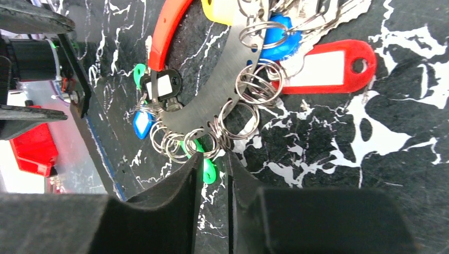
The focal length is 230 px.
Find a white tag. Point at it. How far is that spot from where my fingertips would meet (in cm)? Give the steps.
Where the fingertips would meet: at (212, 156), depth ≈ 14.9 cm
White tag: at (322, 72), depth ≈ 10.4 cm
Ahead = object depth - fingertip depth = 10.4 - 14.9 = -4.5 cm
Right of the fingertips ≈ 5.2 cm
Down from the fingertips ≈ -4.3 cm
Straight-line distance = sqrt(ahead^2 + right^2 + down^2) = sqrt((-4.5)^2 + 5.2^2 + (-4.3)^2) = 8.1 cm
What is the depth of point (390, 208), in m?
0.03
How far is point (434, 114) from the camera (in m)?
0.08
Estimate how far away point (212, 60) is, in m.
0.15
